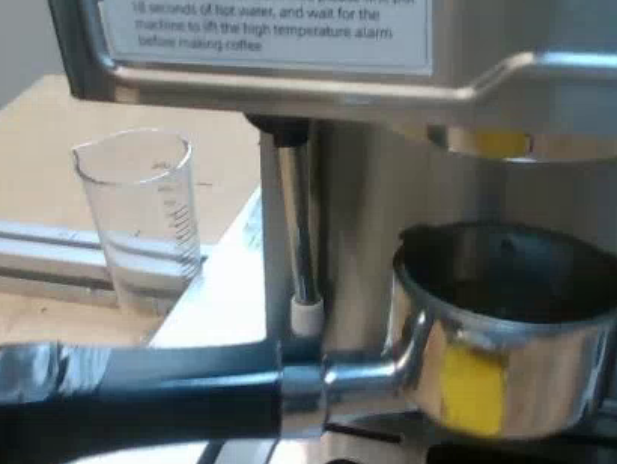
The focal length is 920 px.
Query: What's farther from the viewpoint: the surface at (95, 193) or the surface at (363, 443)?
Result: surface at (95, 193)
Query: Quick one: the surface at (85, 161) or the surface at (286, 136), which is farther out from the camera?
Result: surface at (85, 161)
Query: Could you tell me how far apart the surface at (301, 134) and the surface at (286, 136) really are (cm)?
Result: 0.5
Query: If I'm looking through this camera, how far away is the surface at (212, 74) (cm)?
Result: 19.9
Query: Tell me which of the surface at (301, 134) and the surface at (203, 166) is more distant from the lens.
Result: surface at (203, 166)
